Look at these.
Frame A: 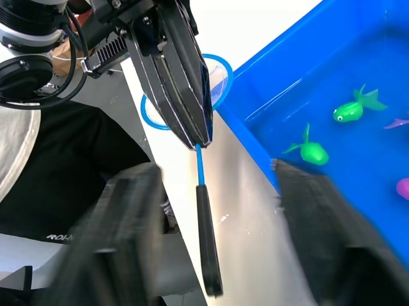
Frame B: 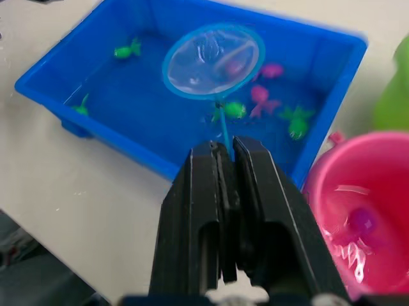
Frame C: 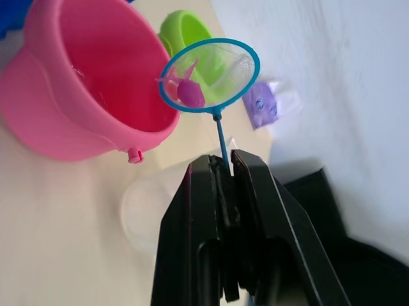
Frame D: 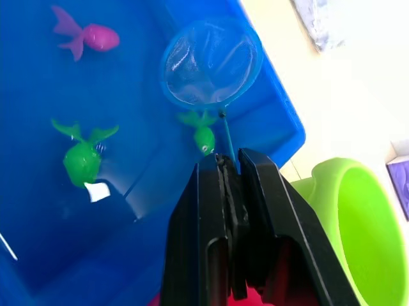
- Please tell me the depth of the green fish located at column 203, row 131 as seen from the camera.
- about 7.8 inches
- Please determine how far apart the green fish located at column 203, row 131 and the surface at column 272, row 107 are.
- about 2.3 inches
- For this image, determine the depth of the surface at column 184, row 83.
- about 6.9 inches
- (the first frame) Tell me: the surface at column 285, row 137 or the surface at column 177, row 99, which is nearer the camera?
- the surface at column 177, row 99
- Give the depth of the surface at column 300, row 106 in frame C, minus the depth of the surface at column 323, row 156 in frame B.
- 25.0 inches
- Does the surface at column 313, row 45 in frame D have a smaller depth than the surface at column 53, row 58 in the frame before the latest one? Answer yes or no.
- no
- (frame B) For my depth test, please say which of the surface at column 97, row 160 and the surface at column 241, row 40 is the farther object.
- the surface at column 97, row 160
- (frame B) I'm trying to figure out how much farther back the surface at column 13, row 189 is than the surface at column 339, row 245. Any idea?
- about 3.9 inches
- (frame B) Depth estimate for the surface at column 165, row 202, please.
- about 2.6 inches
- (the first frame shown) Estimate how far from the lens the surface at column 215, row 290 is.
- about 3.4 inches
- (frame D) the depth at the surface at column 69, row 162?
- about 5.2 inches
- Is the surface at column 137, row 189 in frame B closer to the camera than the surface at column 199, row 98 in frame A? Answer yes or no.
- no
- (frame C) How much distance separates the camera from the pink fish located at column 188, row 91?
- about 7.2 inches
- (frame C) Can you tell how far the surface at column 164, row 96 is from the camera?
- about 7.1 inches
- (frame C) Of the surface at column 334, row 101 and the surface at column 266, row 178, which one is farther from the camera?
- the surface at column 334, row 101
